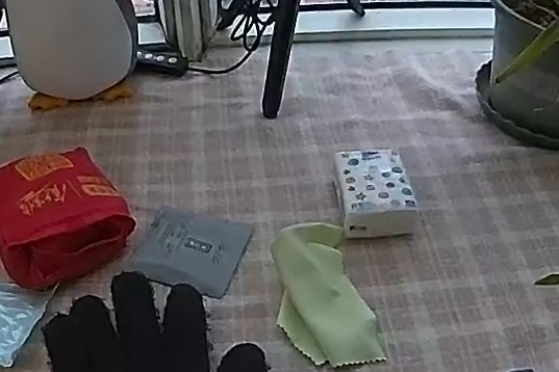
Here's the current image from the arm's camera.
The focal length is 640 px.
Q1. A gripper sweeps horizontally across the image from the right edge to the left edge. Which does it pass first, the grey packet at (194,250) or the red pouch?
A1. the grey packet

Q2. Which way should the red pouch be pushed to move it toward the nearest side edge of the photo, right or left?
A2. left

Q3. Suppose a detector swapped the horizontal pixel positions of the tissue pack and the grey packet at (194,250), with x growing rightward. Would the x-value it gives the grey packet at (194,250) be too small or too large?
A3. too large

